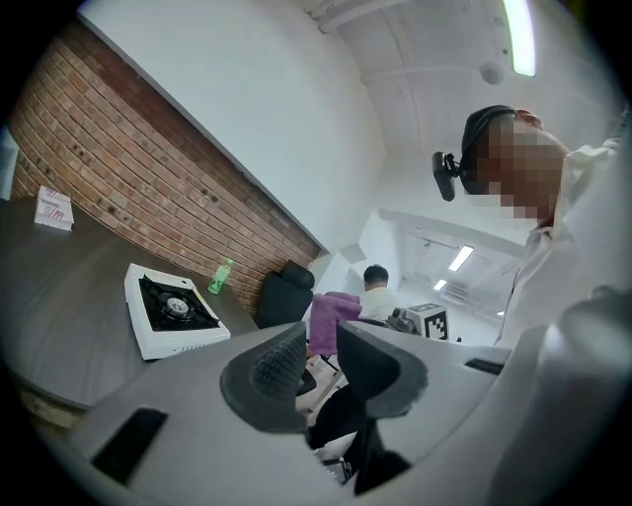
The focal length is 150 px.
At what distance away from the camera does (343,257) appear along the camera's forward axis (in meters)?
1.618

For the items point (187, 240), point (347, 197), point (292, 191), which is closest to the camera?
point (187, 240)

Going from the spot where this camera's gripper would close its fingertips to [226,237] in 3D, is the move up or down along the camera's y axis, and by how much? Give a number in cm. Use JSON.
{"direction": "up", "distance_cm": 13.6}

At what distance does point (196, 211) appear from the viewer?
2.275 feet

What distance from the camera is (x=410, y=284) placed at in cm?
491.1

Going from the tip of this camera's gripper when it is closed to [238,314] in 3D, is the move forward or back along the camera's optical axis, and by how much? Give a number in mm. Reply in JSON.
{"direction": "forward", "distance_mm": 586}

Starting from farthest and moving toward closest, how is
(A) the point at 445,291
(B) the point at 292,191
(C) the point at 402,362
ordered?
(A) the point at 445,291 > (B) the point at 292,191 > (C) the point at 402,362

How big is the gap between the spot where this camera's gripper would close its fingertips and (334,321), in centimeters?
12.0

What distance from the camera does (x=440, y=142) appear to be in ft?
4.351

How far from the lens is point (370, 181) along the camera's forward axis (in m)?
1.669

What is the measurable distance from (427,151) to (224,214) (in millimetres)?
2414

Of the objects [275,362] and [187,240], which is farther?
[187,240]

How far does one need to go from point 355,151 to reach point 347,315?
158.5 centimetres

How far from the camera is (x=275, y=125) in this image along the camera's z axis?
716 mm

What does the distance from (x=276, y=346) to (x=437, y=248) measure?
410.7cm

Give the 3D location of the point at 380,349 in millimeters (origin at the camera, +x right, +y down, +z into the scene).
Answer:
(33, 52, 67)

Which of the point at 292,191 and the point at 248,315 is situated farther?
the point at 292,191

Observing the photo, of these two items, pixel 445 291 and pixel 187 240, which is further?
pixel 445 291

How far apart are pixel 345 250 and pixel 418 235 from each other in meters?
2.538

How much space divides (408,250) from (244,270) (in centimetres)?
414.4

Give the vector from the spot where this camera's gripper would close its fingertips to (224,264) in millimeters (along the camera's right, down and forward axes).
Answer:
(-531, 25, 643)

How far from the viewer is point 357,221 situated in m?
1.539

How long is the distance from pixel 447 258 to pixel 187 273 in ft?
15.284

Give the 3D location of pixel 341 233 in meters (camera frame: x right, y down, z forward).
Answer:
(0.236, -0.174, 1.538)

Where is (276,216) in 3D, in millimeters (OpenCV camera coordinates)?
(-323, -255, 1097)

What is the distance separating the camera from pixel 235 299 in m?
0.826

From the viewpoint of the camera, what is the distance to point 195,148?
1.874ft
